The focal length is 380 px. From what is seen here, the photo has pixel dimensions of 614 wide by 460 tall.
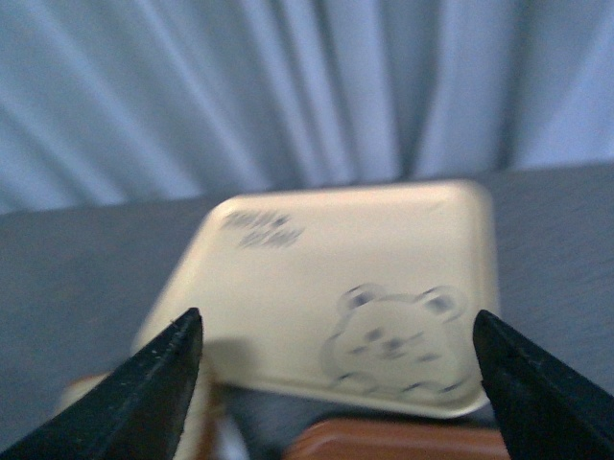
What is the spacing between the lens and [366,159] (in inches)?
16.29

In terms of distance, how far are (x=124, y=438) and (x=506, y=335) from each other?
8.0cm

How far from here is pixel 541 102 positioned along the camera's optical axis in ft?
1.087

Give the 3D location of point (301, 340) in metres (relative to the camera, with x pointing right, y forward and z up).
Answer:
(-0.005, 0.319, -0.089)

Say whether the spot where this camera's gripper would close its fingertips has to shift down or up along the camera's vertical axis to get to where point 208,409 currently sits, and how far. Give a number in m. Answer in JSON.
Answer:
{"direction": "down", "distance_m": 0.087}

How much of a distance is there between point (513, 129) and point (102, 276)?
495mm

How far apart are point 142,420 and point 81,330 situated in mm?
420

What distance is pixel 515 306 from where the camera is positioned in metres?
0.284

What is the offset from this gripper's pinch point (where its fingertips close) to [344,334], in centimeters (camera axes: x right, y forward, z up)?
(2.3, 21.0, -5.9)

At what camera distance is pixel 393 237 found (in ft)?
1.208

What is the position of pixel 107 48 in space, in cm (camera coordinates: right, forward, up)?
(-20.9, 39.6, 19.5)

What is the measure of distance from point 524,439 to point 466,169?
36.9cm

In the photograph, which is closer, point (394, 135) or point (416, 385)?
point (416, 385)

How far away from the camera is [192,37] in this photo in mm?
374

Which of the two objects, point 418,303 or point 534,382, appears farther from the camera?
point 418,303

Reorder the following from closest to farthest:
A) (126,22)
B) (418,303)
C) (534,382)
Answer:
(534,382) < (418,303) < (126,22)

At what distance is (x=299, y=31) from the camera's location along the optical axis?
0.320 meters

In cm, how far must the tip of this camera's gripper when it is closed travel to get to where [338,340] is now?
21.8

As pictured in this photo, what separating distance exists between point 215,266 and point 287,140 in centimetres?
16.1

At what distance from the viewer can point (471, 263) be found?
0.318m

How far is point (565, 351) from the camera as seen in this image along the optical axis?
0.254m

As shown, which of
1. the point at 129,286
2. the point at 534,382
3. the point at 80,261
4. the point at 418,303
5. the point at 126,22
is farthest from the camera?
the point at 80,261

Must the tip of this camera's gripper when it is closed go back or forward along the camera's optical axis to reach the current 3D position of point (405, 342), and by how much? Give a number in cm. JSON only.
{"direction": "forward", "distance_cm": 18.9}

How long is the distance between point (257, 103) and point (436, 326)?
288 millimetres

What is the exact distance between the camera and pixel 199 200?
0.534m

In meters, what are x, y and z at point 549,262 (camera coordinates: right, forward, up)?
(0.192, 0.301, -0.022)

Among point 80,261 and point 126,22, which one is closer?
point 126,22
